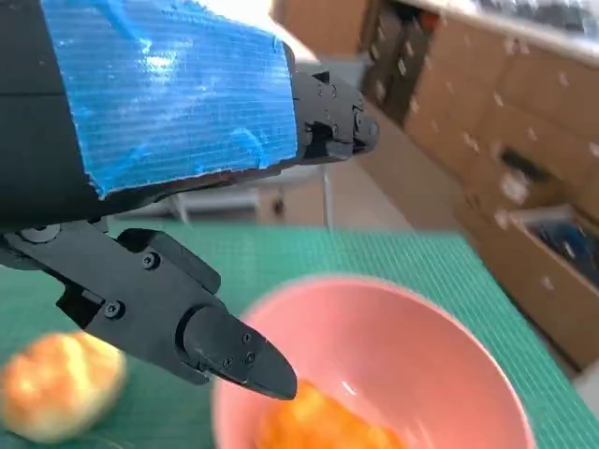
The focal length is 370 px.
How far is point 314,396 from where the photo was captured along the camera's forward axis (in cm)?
25.7

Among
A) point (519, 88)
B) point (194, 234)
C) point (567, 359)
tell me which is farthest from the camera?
point (519, 88)

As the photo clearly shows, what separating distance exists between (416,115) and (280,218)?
68.19 inches

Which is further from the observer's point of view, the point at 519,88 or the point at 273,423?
the point at 519,88

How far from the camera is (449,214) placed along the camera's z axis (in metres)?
1.93

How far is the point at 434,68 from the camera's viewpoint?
240.1cm

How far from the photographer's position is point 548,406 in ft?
1.14

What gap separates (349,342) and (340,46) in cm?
314.4

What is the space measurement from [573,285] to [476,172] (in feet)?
2.49

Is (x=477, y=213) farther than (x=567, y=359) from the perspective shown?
Yes

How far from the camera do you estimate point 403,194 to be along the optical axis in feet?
6.65

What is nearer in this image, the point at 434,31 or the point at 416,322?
the point at 416,322

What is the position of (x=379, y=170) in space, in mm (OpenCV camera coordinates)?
(487, -337, 2201)

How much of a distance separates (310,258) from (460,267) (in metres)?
0.21

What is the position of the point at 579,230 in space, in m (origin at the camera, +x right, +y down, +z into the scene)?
(1.181, 0.015, 1.523)

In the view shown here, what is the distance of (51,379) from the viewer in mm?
255

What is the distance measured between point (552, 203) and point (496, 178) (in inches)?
10.44

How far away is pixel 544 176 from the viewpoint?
166.4 centimetres

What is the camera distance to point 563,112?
1636 mm

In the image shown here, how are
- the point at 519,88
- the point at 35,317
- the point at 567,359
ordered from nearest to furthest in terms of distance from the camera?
1. the point at 35,317
2. the point at 567,359
3. the point at 519,88

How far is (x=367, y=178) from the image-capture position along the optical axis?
2.10m

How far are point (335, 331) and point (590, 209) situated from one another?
1730 millimetres

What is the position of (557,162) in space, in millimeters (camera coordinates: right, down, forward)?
(1186, -296, 1663)
